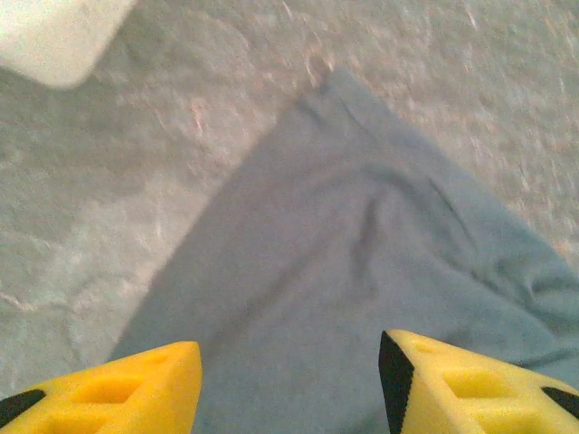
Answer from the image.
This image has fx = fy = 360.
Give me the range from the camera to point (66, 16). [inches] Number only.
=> 7.3
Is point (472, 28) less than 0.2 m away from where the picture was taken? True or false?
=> false
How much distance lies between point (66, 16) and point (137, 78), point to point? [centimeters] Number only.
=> 4.3
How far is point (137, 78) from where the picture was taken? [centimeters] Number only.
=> 21.1
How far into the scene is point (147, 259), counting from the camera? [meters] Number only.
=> 0.196
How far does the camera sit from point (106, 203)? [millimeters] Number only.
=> 195
